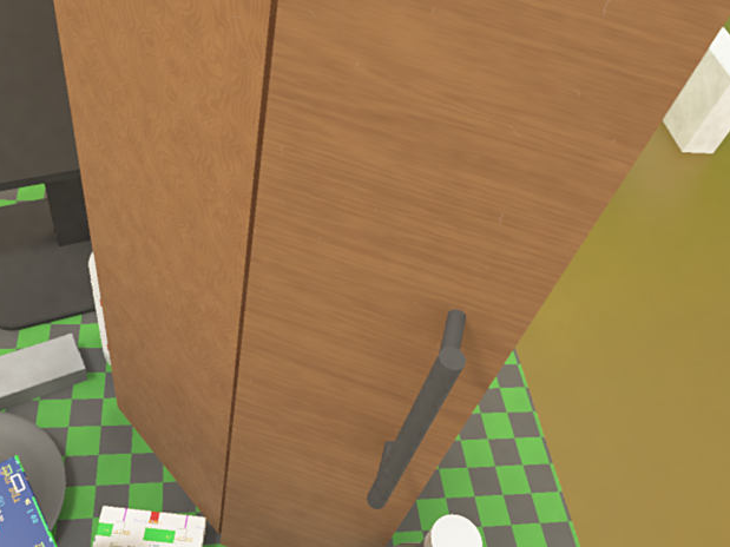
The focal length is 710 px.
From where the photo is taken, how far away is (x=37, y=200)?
2.606ft

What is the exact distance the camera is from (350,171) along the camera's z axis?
10.41 inches

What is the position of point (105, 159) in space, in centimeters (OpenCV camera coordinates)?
(-14.7, -6.5, 39.8)

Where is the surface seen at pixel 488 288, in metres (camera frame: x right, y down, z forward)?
(0.050, 0.006, 0.292)

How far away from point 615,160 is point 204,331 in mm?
258

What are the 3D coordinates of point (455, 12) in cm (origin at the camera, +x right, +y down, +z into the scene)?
(2.6, -7.6, 21.1)

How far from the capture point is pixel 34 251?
750mm

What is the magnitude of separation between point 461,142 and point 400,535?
0.491 m

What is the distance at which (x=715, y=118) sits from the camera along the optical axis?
2113 millimetres

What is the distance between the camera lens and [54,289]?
72.5cm

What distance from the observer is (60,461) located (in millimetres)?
606

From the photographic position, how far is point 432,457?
15.93 inches

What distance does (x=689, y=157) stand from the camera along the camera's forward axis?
2.199 meters

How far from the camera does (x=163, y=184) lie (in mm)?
357
